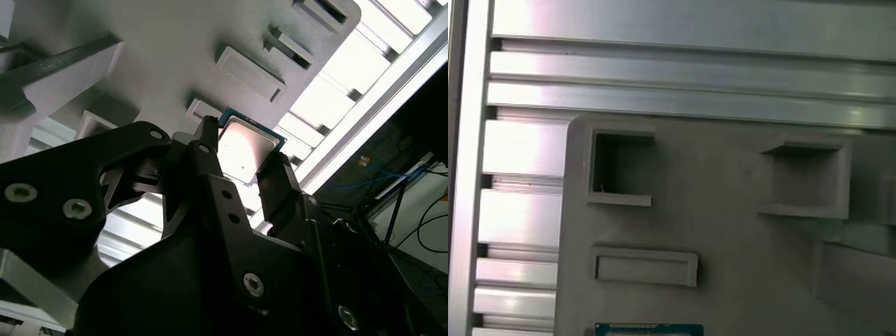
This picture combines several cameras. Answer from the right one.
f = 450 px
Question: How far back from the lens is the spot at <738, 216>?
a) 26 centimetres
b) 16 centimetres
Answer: a

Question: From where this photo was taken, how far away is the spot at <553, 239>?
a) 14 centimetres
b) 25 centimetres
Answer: b

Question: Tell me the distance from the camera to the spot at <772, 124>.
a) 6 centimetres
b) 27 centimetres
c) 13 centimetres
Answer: b

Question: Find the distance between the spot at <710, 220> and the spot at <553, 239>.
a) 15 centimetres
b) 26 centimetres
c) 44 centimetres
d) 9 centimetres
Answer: d

